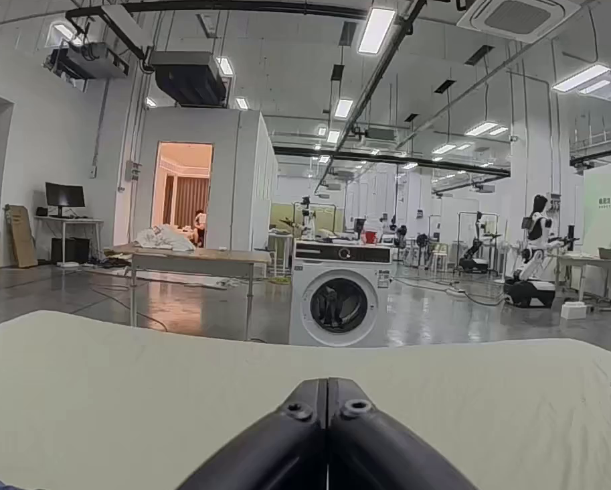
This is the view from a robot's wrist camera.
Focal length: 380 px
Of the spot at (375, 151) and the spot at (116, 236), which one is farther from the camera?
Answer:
The spot at (375, 151) lies farther out.
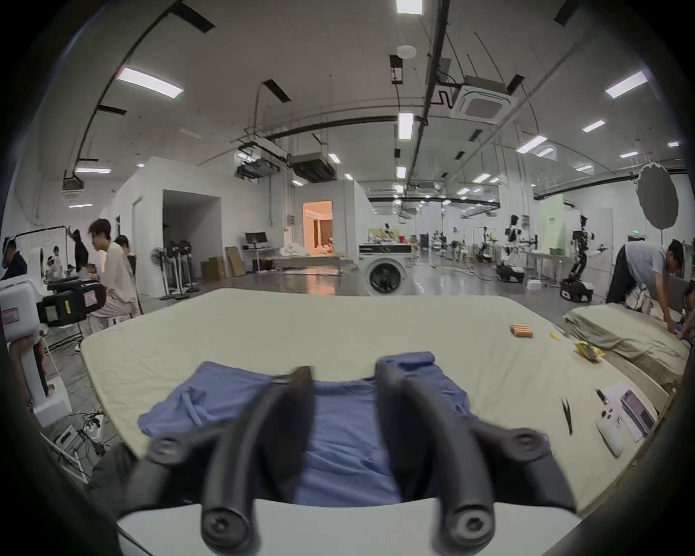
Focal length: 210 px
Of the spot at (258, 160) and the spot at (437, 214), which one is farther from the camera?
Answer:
The spot at (437, 214) lies farther out.
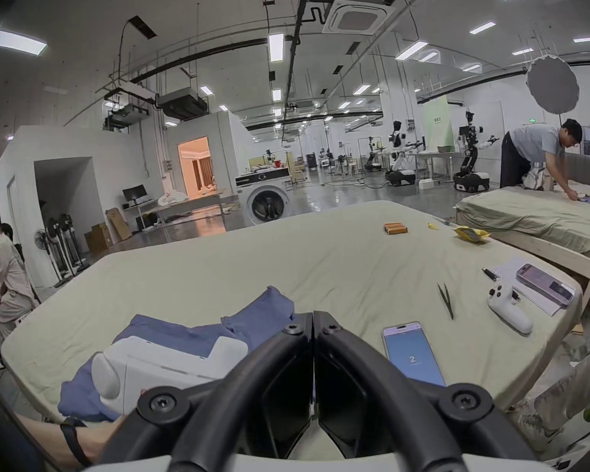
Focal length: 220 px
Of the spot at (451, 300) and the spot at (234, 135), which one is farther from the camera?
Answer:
The spot at (234, 135) lies farther out.
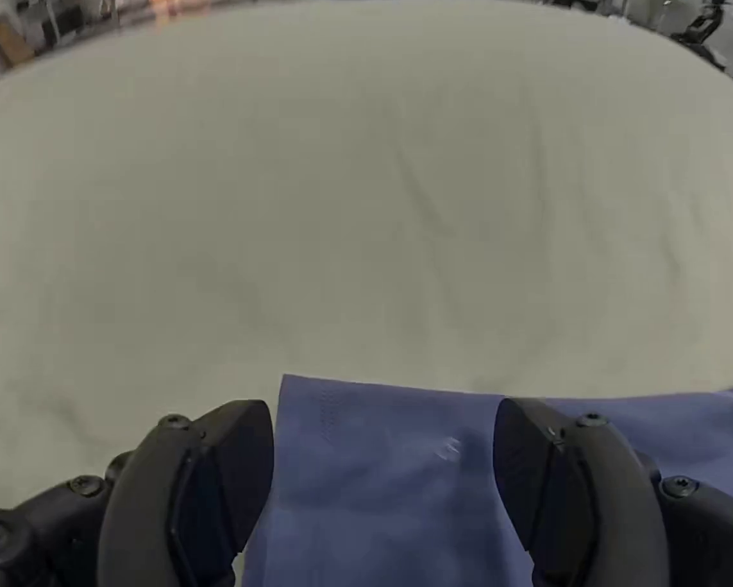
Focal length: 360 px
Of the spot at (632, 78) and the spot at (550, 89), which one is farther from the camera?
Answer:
The spot at (632, 78) lies farther out.
